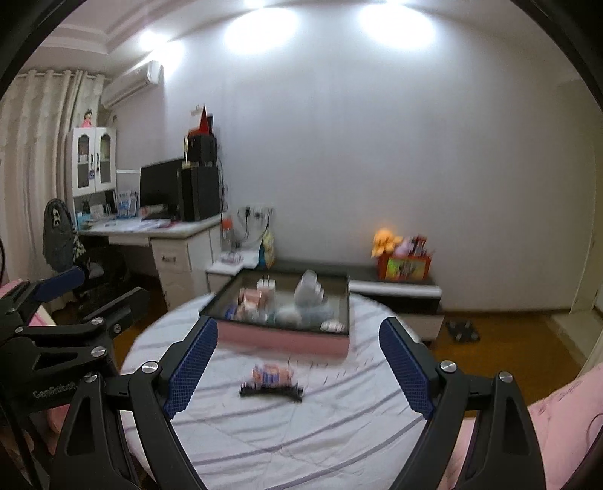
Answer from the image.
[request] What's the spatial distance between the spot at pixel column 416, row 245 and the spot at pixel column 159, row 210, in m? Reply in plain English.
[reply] Straight-line distance, the spot at pixel column 416, row 245 to the spot at pixel column 159, row 210: 2.0 metres.
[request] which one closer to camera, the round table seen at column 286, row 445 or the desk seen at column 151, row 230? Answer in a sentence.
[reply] Comparing the round table seen at column 286, row 445 and the desk seen at column 151, row 230, the smaller distance from the camera belongs to the round table.
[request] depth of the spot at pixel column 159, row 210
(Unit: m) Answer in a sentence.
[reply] The spot at pixel column 159, row 210 appears at a camera distance of 1.7 metres.
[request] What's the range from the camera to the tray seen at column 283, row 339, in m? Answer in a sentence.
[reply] The distance from the camera to the tray seen at column 283, row 339 is 0.4 metres.
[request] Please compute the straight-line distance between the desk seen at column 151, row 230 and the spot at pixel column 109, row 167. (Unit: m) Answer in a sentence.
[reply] The vector from the desk seen at column 151, row 230 to the spot at pixel column 109, row 167 has a length of 1.4 metres.
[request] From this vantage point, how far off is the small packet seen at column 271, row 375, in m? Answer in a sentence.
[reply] Looking through the camera, the small packet seen at column 271, row 375 is about 0.3 metres away.
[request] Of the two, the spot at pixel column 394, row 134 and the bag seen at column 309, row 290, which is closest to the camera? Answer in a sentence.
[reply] Of the bag seen at column 309, row 290 and the spot at pixel column 394, row 134, the one nearer the lens is the bag seen at column 309, row 290.
